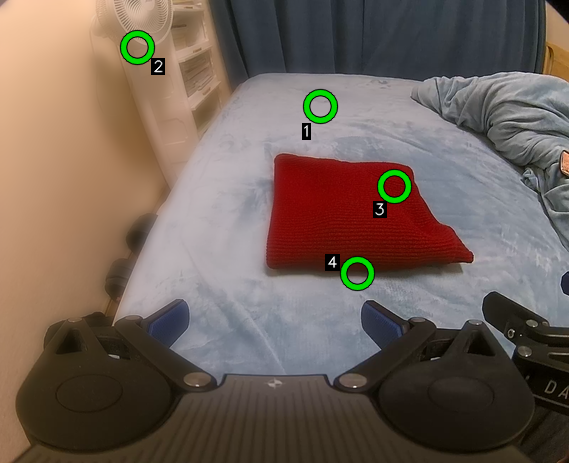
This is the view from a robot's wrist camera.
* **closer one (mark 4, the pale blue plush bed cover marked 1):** mark 4
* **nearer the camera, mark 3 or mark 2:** mark 3
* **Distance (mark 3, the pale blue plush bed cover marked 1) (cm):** 61.4
